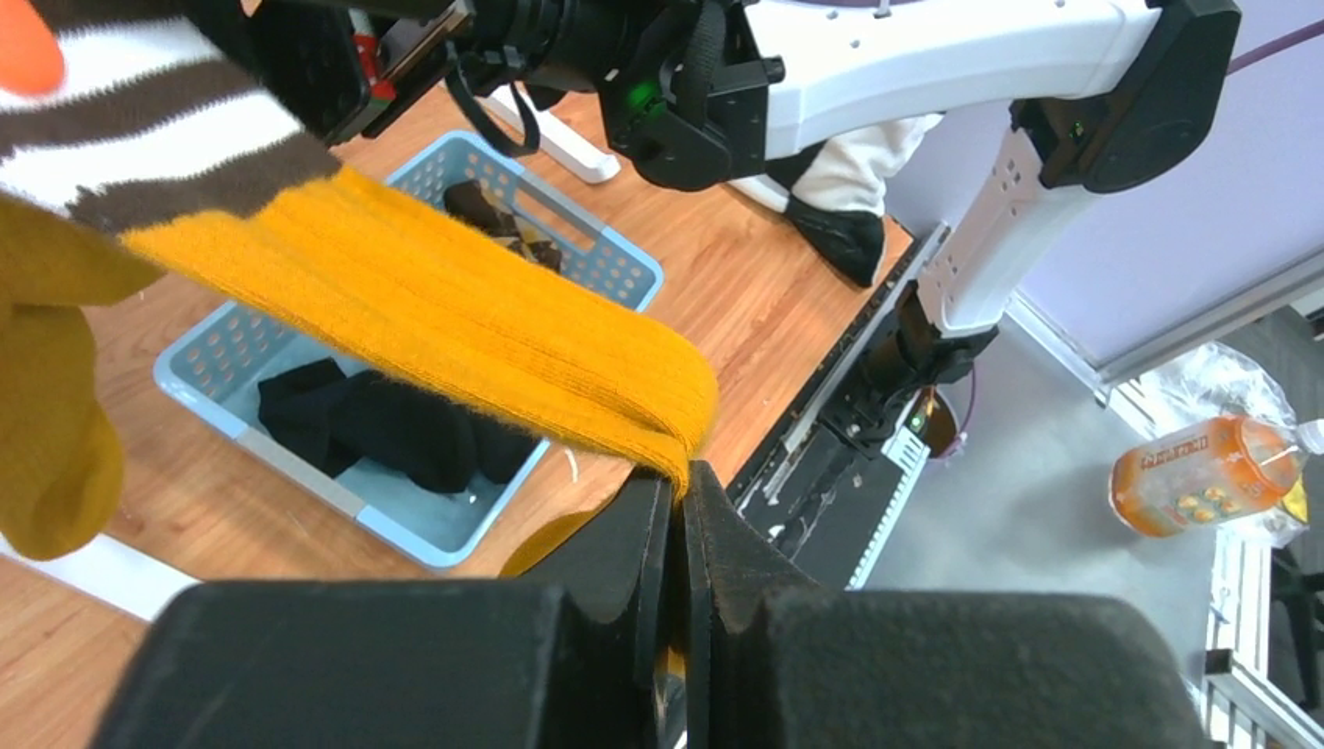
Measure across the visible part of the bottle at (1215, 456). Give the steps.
Actual size ~ 10.0 cm
Opposite edges: (1205, 421), (1233, 517)
Size in pixels = sqrt((1233 - 1205)**2 + (517 - 421)**2) = 100 px
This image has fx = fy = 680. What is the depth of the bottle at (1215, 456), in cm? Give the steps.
Depth = focal length * actual size / size in pixels = 680 * 10.0 / 100 = 68.0 cm
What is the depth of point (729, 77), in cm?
28.6
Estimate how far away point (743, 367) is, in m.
0.65
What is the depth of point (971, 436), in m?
0.74
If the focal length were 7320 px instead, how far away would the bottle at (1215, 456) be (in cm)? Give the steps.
Depth = focal length * actual size / size in pixels = 7320 * 10.0 / 100 = 732.0 cm
